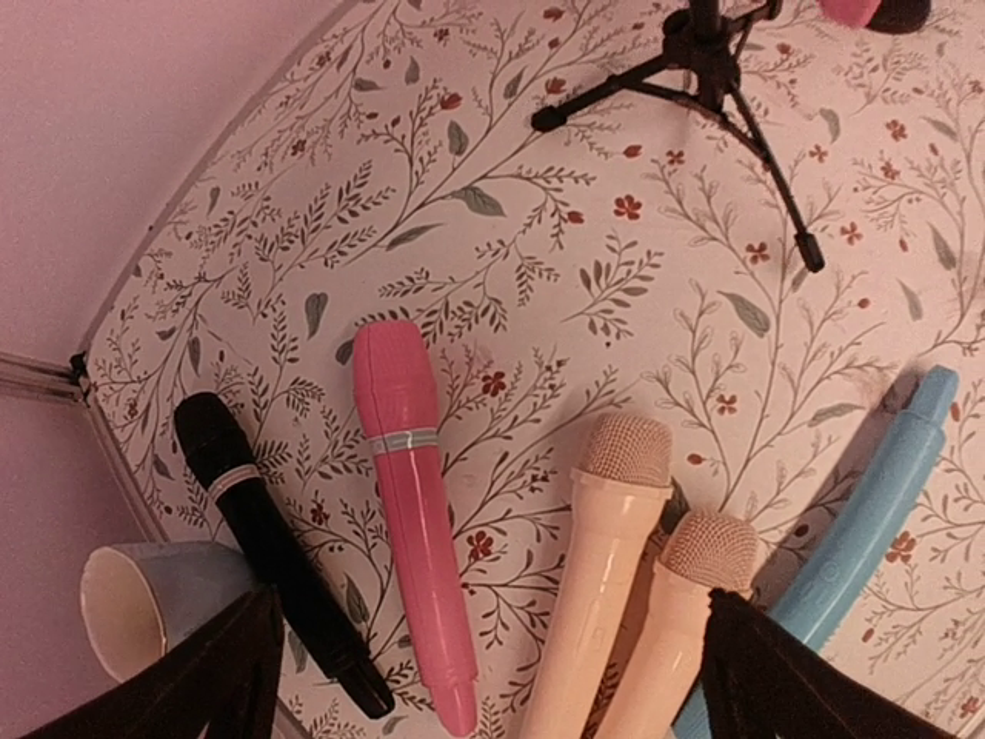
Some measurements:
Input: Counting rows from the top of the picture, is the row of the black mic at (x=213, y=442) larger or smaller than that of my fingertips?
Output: The row number is smaller for the black mic at (x=213, y=442).
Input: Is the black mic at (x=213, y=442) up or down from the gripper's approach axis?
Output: Move the gripper down.
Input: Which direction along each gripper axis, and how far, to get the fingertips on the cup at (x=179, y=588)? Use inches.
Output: In the tool frame, the offset from the fingertips to the cup at (x=179, y=588) is 6.4 in left, 4.6 in down and 3.5 in forward.
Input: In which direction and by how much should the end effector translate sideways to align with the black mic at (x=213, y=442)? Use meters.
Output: Just about 0.175 m left.
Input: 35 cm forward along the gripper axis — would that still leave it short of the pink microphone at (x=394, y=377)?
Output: No
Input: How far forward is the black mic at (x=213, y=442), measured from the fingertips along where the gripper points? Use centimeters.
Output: The black mic at (x=213, y=442) is 18.5 cm ahead.
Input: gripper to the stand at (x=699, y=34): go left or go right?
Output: Right, as far as I can tell.
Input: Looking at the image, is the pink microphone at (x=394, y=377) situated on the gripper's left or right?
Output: Should be left.
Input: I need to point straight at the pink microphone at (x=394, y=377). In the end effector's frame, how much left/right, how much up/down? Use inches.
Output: It's 1.9 in left and 1.3 in down.
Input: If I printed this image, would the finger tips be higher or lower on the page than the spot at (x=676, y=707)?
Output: In the image, the finger tips appear higher than the spot at (x=676, y=707).
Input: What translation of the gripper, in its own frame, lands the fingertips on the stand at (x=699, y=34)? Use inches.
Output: Move 4.0 in right, 5.6 in up and 7.5 in forward.
